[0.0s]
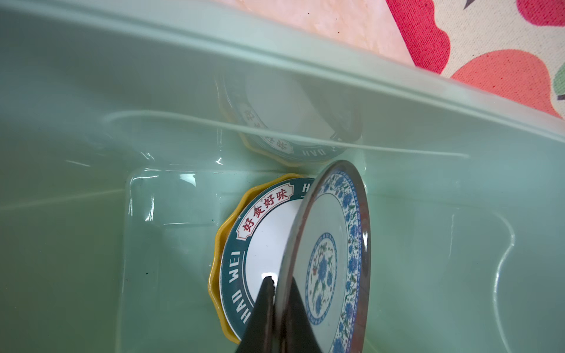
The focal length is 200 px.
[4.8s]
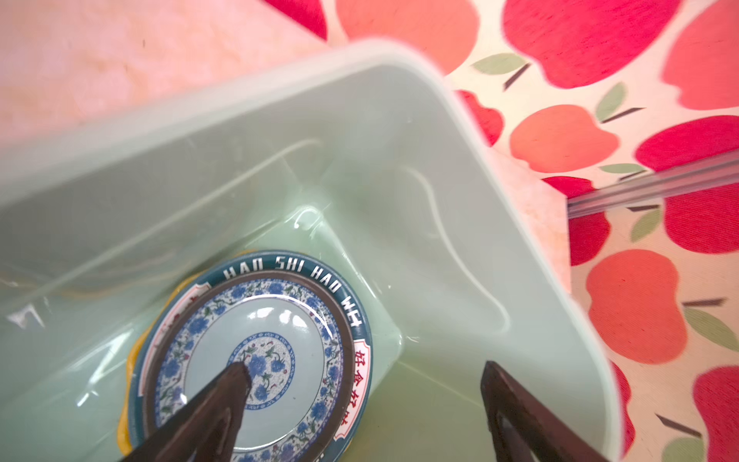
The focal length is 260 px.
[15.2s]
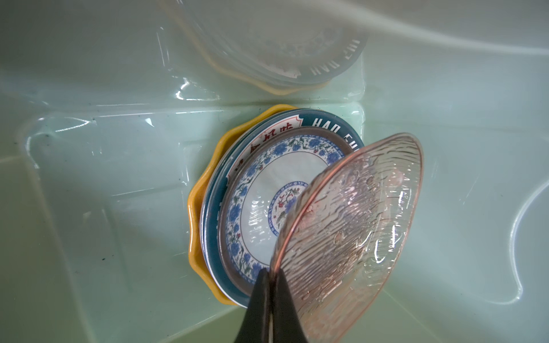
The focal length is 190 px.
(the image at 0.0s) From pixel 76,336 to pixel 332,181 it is 8.0 inches.
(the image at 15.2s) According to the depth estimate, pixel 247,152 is 5.6 inches from the camera.
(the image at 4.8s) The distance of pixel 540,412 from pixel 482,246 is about 4.4 inches.
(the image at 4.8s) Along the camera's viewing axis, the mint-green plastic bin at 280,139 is 4.8 inches out.
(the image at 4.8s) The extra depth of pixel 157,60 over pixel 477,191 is 4.0 inches.
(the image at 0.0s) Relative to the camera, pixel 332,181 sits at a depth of 5.7 inches.
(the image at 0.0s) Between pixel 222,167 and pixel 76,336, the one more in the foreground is pixel 76,336.
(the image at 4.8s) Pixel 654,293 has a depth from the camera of 17.9 inches.
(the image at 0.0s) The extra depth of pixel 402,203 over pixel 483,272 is 2.8 inches.
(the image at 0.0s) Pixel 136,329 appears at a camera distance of 7.7 inches.
